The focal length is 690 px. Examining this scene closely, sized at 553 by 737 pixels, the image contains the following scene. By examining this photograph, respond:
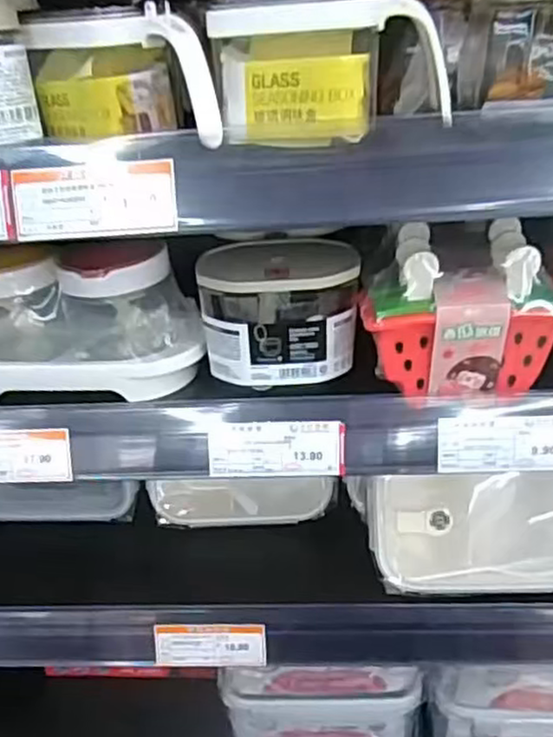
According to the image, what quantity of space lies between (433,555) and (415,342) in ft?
0.74

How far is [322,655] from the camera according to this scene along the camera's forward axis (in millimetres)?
582

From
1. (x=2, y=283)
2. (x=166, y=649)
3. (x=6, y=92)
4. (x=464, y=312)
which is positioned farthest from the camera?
(x=166, y=649)

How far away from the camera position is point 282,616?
24.33 inches

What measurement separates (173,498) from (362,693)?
26.8 cm

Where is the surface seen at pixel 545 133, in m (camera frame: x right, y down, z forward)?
(0.172, -0.149, 0.469)

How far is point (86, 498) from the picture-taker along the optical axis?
0.70m

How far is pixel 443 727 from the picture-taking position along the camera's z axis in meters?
0.69

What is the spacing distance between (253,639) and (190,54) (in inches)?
17.41

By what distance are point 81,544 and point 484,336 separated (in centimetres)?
47.2

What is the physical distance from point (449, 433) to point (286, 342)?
0.13 m

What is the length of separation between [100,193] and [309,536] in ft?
1.42

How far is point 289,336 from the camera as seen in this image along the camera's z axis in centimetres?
49.2

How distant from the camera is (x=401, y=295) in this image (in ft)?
1.52

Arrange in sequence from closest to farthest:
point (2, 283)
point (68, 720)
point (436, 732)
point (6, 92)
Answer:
point (6, 92) → point (2, 283) → point (436, 732) → point (68, 720)

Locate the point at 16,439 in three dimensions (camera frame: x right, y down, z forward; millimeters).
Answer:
(-190, 51, 491)

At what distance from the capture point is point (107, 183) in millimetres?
404

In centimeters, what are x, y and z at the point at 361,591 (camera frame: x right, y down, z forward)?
(8.8, 22.9, 69.7)

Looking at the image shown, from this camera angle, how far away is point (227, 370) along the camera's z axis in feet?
1.71

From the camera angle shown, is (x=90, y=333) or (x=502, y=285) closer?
(x=502, y=285)

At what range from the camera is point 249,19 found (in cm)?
39.4

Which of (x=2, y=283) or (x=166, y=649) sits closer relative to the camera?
(x=2, y=283)

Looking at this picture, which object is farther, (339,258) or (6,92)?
(339,258)
